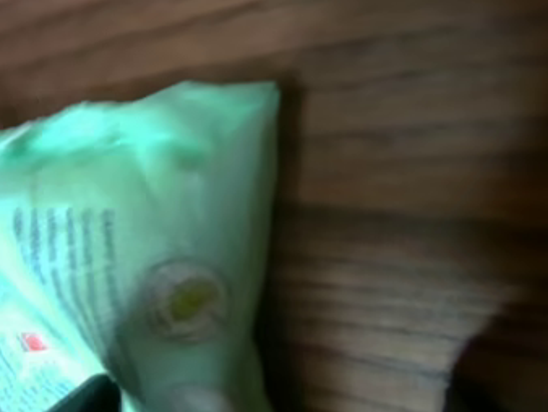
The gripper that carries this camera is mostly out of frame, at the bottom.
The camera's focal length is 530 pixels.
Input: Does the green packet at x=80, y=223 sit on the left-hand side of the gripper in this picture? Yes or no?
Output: yes
